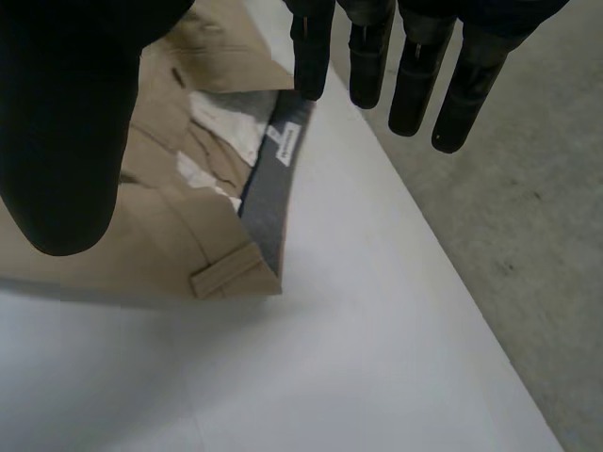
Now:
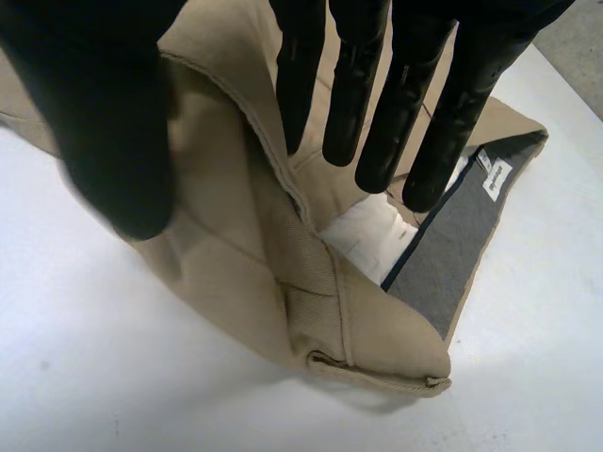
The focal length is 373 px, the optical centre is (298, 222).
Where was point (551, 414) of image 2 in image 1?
[296, 423]
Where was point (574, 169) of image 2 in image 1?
[362, 205]
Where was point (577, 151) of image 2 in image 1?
[368, 189]
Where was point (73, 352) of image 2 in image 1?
out of view
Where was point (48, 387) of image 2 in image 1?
out of view
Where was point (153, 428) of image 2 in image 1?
out of view
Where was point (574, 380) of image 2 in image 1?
[323, 390]
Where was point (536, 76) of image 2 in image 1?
[347, 122]
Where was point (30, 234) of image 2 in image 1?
out of view
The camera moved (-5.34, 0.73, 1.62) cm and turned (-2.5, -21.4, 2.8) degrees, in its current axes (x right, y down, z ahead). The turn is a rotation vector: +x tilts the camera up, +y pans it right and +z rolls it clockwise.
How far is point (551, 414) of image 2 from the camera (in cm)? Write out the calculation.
Same point in image 1: (296, 423)
Lens distortion: small
With the camera's turn undone = (296, 423) rotated by (2.5, 21.4, -2.8) degrees = (451, 413)
Disparity in x = 451 - 551 = -100 px
Pixels from centre = 451 - 298 = 153 px
Depth = (focal length * move right - pixels from centre * move ahead) / disparity = (373 * (-5.34) - 153 * 1.62) / (-100) = (-1991.82 - 247.86) / (-100) = -2239.68 / (-100) = 22.4 cm
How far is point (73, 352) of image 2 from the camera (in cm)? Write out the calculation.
Same point in image 1: out of view, so can't triangulate
Depth ~ 14.2 cm
